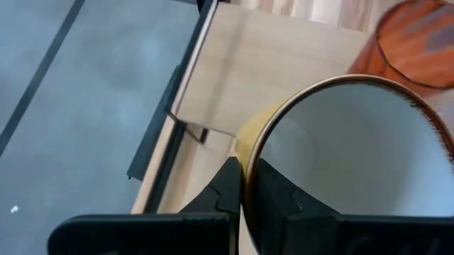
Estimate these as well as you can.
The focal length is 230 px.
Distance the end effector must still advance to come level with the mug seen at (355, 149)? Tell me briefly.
Looks like 0.025 m.
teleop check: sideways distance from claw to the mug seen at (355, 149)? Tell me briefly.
Probably 0.064 m right.
